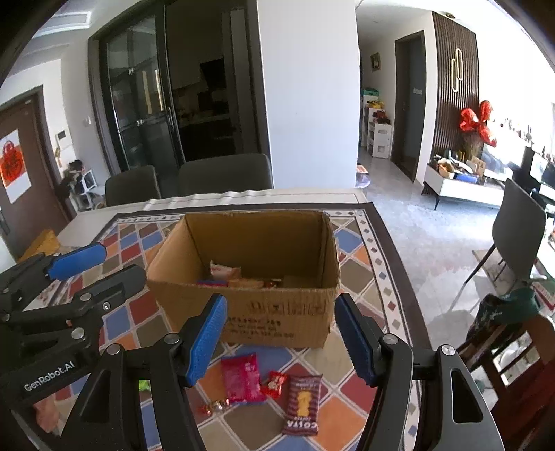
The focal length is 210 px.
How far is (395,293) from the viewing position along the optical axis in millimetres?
353

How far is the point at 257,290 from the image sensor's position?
0.202 meters

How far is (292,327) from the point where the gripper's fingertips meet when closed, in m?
0.134

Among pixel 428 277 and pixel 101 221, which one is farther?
pixel 428 277

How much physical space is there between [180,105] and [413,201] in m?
3.826

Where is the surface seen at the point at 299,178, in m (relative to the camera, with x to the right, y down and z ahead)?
(0.137, -0.429, 1.472)

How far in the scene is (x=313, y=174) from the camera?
4.748 feet

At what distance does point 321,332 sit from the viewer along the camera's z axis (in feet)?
0.813

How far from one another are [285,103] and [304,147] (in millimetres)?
328

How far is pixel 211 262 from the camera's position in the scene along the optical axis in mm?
371

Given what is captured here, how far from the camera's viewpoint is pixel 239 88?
48.77 inches

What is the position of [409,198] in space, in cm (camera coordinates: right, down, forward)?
(145.2, -44.9, 207.5)

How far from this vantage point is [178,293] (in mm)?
223

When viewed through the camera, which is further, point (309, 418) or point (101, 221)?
point (101, 221)

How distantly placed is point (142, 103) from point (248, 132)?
98.2 cm

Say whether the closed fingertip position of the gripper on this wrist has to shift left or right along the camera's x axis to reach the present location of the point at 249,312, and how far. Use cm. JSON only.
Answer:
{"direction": "left", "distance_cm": 3.6}

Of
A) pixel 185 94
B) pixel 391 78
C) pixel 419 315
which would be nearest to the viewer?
pixel 419 315

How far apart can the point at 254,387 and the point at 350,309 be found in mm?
227

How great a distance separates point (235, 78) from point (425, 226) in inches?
80.44

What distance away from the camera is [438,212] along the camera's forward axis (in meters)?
1.846

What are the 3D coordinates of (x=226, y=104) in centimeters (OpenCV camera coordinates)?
(-87.8, -216.4, 289.4)

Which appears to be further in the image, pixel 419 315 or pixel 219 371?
pixel 419 315

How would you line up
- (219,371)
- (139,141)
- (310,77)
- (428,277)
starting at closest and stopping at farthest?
(219,371)
(310,77)
(428,277)
(139,141)

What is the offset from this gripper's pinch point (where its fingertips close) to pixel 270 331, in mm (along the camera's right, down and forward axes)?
(-14, 83, 127)

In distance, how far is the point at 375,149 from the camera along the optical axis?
10.161ft

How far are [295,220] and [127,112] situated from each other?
6.447ft

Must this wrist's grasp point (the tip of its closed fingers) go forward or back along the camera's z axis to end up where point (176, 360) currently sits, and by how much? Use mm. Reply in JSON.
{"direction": "back", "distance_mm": 63}
